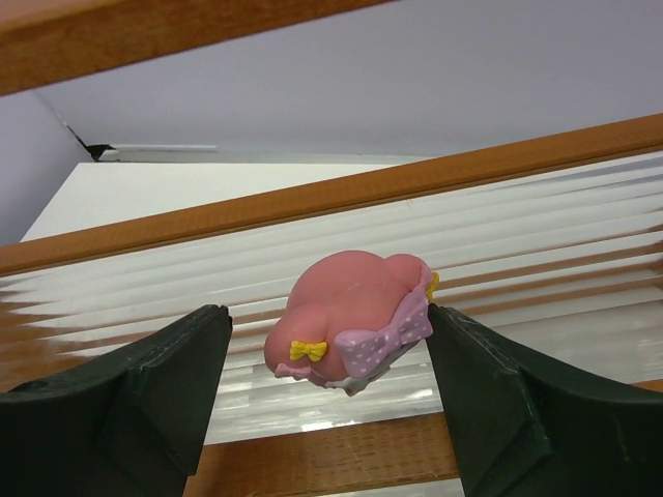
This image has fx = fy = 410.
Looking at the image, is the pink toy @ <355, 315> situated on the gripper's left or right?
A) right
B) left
A)

